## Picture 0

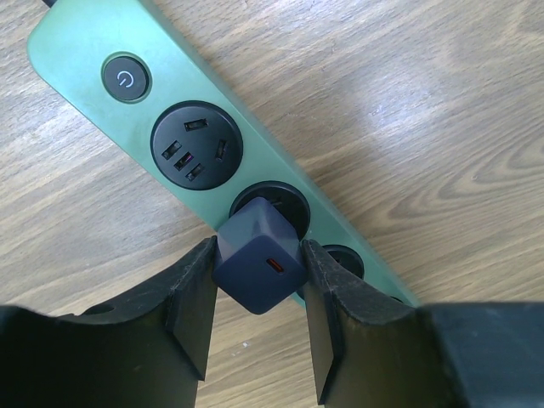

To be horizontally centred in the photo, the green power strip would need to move right.
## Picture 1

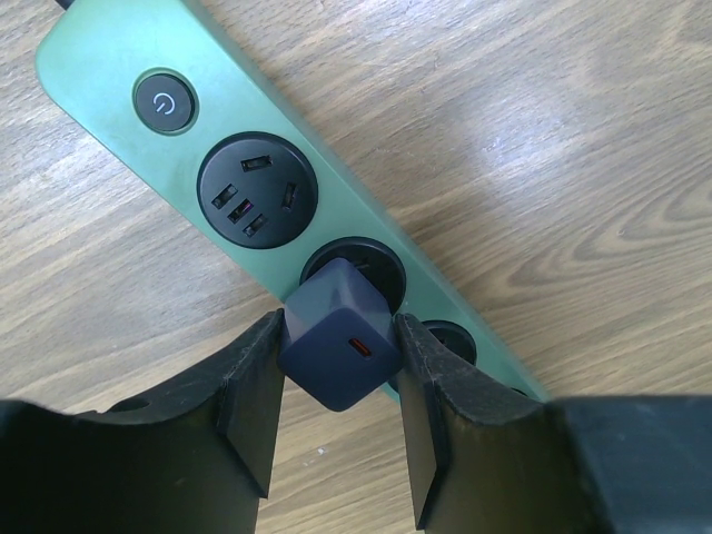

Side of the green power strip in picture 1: left.
